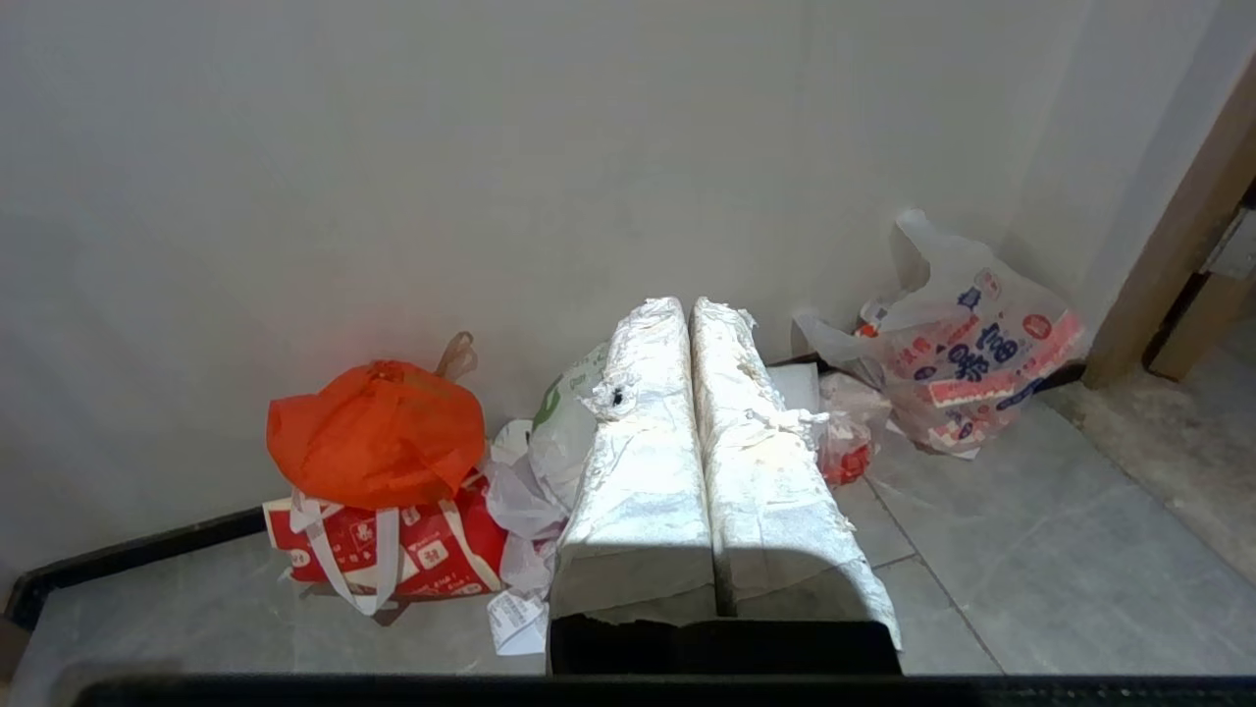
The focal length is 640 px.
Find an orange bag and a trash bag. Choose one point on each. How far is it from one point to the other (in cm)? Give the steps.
Orange bag: at (377, 440), depth ~ 71.1 cm
Trash bag: at (957, 347), depth ~ 90.6 cm
Gap across the image ~ 75.9 cm
Depth gap = 90.6 - 71.1 = 19.5 cm
Total distance = sqrt(gap across the image**2 + depth gap**2) = sqrt(75.9**2 + 19.5**2) = 78.4 cm
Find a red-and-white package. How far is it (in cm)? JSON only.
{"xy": [451, 536], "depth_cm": 80.8}
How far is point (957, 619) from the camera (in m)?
0.807
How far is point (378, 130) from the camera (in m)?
0.672
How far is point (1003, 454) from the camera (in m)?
0.987
